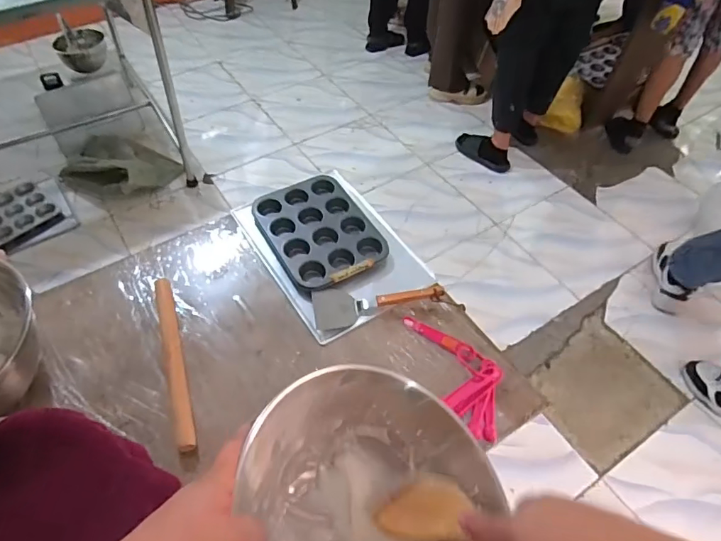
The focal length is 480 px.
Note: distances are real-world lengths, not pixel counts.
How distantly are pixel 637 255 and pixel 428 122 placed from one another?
0.955 m

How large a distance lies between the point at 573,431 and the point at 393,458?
107.6 cm

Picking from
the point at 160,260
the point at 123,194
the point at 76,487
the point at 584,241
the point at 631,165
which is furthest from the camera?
the point at 631,165

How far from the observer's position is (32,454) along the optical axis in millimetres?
515

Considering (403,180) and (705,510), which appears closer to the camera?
(705,510)

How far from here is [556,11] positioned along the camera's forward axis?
1.637 meters

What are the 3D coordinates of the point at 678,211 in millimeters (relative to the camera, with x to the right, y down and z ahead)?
(1212, -227, 1948)

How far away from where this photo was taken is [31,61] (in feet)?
7.076

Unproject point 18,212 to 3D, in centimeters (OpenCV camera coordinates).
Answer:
(-121.2, -20.5, 162.2)

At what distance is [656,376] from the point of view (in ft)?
4.856

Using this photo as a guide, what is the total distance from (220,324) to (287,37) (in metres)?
2.047

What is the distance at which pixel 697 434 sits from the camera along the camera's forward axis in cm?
136.2

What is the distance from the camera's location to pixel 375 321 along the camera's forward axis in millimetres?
822

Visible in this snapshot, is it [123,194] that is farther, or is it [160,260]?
[123,194]

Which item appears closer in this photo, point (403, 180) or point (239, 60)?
point (403, 180)

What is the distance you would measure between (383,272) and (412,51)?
6.324 ft

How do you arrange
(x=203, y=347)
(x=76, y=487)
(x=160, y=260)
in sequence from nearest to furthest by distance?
(x=76, y=487) < (x=203, y=347) < (x=160, y=260)

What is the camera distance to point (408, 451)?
0.481 m

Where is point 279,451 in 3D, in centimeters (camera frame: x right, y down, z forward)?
(-7.2, 16.0, 42.3)

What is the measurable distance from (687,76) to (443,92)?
916mm

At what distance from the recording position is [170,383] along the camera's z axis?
0.722m

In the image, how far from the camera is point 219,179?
71.10 inches

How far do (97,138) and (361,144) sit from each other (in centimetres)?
105.8
